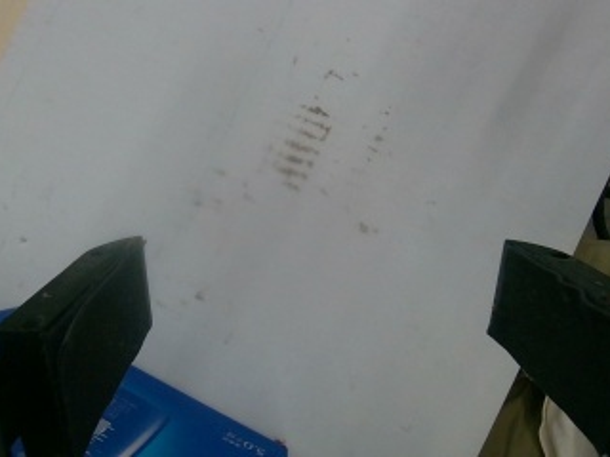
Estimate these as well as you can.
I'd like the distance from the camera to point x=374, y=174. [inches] 14 in.
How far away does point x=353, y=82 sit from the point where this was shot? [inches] 14 in.
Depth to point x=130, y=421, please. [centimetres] 25 cm.
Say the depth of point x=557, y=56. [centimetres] 36 cm.
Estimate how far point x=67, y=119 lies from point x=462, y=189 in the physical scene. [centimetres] 33 cm.
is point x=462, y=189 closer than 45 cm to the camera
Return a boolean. True
